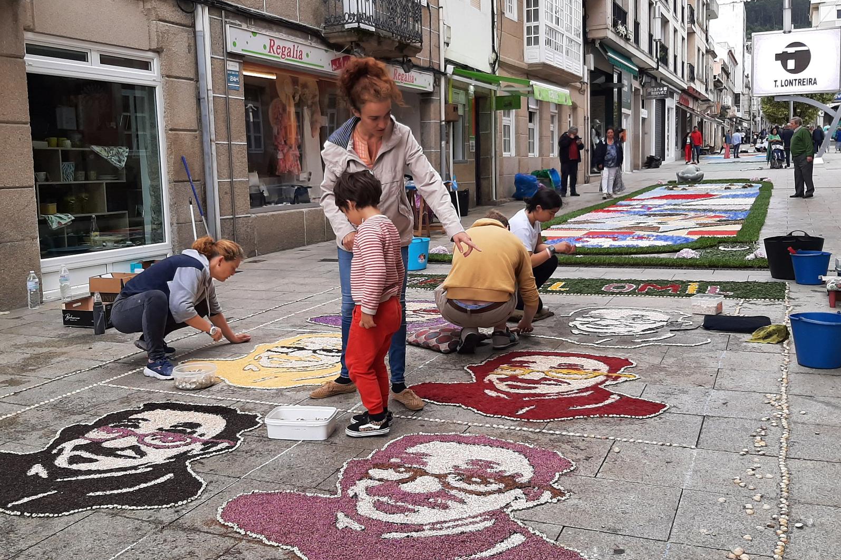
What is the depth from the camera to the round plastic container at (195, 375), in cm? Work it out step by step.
Opposite edges: (173, 376), (216, 374)
Physical size across the view ≈ 28.2 cm
Apparent size = sqrt((216 - 173)^2 + (376 - 374)^2) = 43 px
Focal length ≈ 810 px
Depth = focal length * physical size / apparent size = 810 * 28.2 / 43 = 531.2 cm
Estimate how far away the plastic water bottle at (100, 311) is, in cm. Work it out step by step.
Opposite edges: (100, 294), (100, 334)
Physical size across the view ≈ 35.6 cm
Apparent size = 334 - 294 = 40 px
Depth = focal length * physical size / apparent size = 810 * 35.6 / 40 = 720.9 cm
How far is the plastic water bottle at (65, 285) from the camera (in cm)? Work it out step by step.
Opposite edges: (62, 265), (66, 300)
Physical size across the view ≈ 38.9 cm
Apparent size = sqrt((66 - 62)^2 + (300 - 265)^2) = 35 px
Depth = focal length * physical size / apparent size = 810 * 38.9 / 35 = 900.3 cm
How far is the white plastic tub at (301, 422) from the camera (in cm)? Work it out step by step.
Opposite edges: (264, 421), (335, 424)
Physical size across the view ≈ 37.2 cm
Apparent size = sqrt((335 - 264)^2 + (424 - 421)^2) = 71 px
Depth = focal length * physical size / apparent size = 810 * 37.2 / 71 = 424.4 cm
